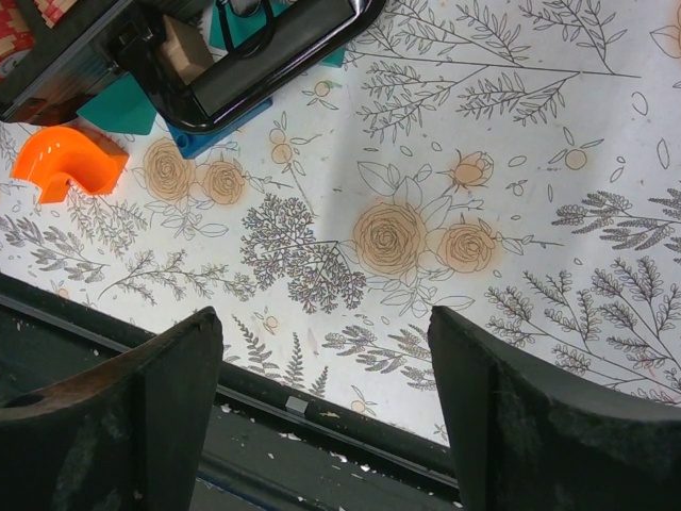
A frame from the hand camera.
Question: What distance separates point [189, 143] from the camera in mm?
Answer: roughly 267 mm

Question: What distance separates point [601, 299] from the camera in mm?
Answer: roughly 225 mm

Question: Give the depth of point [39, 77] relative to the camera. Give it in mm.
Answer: roughly 241 mm

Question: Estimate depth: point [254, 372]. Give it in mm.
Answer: roughly 296 mm

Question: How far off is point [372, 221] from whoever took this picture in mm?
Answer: roughly 254 mm

